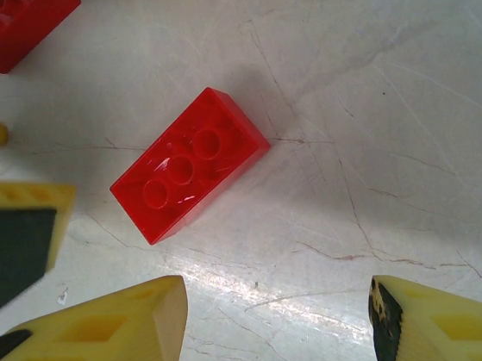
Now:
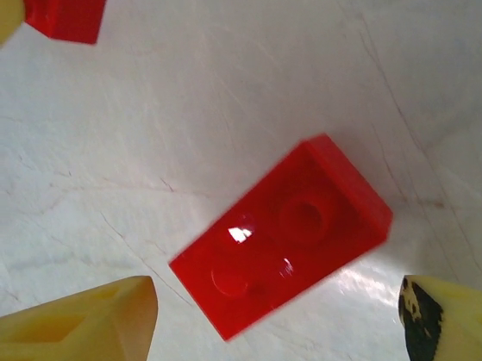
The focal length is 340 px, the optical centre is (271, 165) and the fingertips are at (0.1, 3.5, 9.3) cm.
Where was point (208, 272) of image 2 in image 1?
[140, 191]
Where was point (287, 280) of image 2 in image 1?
[196, 188]
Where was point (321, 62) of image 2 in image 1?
[226, 49]
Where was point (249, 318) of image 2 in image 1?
[169, 222]
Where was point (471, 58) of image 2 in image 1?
[313, 47]
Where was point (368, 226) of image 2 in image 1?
[247, 140]
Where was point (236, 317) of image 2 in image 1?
[159, 223]
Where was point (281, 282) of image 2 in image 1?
[192, 190]
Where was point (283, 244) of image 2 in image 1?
[194, 161]
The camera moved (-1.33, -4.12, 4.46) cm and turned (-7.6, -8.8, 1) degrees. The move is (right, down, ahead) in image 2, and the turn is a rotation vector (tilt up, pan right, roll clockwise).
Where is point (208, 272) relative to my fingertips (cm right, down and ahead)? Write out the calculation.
Same point in image 1: (140, 191)
Lens distortion: small
With the camera's turn undone = (140, 191) rotated by (7.6, 8.8, -1) degrees = (197, 147)
Shift in y = 147 - 272 = -125 px
Pixels from centre = 147 - 165 = -18 px
Depth = (focal length · move down - pixels from centre · move ahead) / shift = (340 · (-4.12) - (-18) · 4.46) / (-125) = (-1400.8 - (-80.28)) / (-125) = -1320.52 / (-125) = 10.6 cm
Right of the camera = (x - centre x) · depth / focal length = (208 - 271) · 10.6 / 340 = -2.0 cm
Down from the camera = (y - centre y) · depth / focal length = (272 - 165) · 10.6 / 340 = 3.3 cm
Offset = (right, down, depth) - fingertips = (-2.0, 3.3, 10.6) - (0.1, 3.5, 9.3) = (-2.1, -0.2, 1.3) cm
Between the fingers? maybe
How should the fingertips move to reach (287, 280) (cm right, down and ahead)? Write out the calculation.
Same point in image 1: (196, 188)
Lens distortion: small
With the camera's turn undone = (196, 188) rotated by (7.6, 8.8, -1) degrees = (249, 144)
Shift in y = 144 - 280 = -136 px
Pixels from centre = 144 - 165 = -21 px
Depth = (focal length · move down - pixels from centre · move ahead) / shift = (340 · (-4.12) - (-21) · 4.46) / (-136) = (-1400.8 - (-93.66)) / (-136) = -1307.14 / (-136) = 9.6 cm
Right of the camera = (x - centre x) · depth / focal length = (287 - 271) · 9.6 / 340 = 0.5 cm
Down from the camera = (y - centre y) · depth / focal length = (280 - 165) · 9.6 / 340 = 3.2 cm
Offset = (right, down, depth) - fingertips = (0.5, 3.2, 9.6) - (0.1, 3.5, 9.3) = (0.4, -0.3, 0.3) cm
Between the fingers? yes
